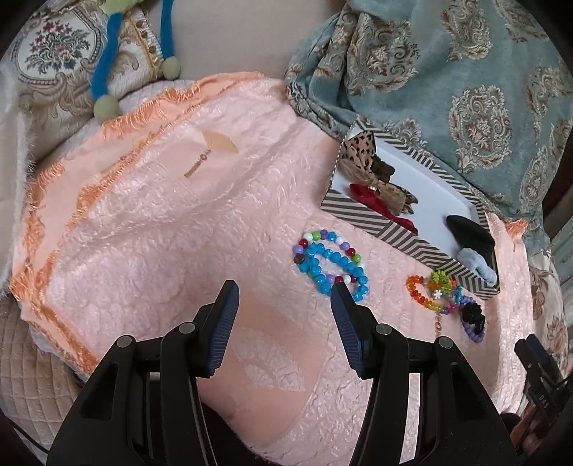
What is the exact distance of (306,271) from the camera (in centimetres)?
20.2

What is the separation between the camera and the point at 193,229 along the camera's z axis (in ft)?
0.575

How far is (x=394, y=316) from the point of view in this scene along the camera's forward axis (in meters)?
0.197

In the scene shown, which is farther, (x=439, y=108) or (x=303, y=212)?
(x=439, y=108)

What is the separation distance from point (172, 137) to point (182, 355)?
308 millimetres

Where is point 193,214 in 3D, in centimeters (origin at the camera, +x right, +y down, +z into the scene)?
(-8.4, -1.9, 19.4)

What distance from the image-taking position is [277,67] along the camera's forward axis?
0.436m

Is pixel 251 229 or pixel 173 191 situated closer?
pixel 251 229

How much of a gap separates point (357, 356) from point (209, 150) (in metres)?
0.296

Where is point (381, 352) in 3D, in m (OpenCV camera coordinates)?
(0.035, 0.042, 0.065)

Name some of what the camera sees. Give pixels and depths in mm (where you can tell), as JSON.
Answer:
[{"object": "orange-rainbow bracelet", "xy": [432, 290]}, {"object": "leopard bow", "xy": [362, 158], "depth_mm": 273}, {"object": "peach cloth", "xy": [161, 222], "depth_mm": 187}, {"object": "black scrunchie", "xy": [473, 319]}, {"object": "striped box", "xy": [401, 235], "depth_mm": 229}]

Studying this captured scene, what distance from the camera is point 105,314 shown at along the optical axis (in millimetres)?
133

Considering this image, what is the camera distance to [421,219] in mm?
292

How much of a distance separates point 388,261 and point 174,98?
43.7cm

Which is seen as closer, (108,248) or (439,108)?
(108,248)

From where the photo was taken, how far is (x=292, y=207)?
24.6cm

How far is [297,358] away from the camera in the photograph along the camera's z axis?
15.8 centimetres

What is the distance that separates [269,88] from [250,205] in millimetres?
344
